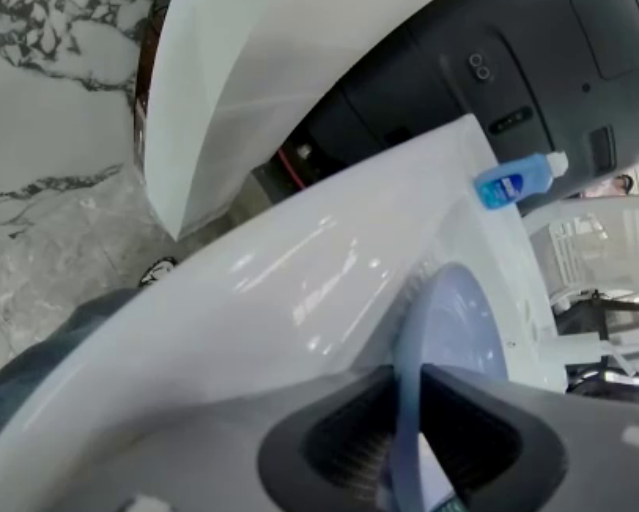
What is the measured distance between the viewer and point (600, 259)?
1.342ft

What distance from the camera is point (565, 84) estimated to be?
194 mm

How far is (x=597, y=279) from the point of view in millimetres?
451

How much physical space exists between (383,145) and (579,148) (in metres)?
0.412

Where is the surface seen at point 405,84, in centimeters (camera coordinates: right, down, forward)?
(13.8, -32.2, 36.0)

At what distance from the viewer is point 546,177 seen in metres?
0.175

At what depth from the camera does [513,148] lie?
32.7cm

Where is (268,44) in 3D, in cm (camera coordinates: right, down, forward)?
(-7.4, -23.1, 22.3)

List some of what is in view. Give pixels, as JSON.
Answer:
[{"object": "plate", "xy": [446, 341]}]

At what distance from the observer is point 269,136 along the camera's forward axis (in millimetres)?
478

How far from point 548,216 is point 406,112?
52.9 cm

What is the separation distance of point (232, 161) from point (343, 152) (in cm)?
24.2

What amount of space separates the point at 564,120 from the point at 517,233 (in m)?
0.251

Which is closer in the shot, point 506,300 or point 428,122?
point 506,300

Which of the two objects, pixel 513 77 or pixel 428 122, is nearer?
pixel 513 77

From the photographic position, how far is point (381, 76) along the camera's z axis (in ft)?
1.229

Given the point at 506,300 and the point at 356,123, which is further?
the point at 356,123

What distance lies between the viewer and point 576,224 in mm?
420
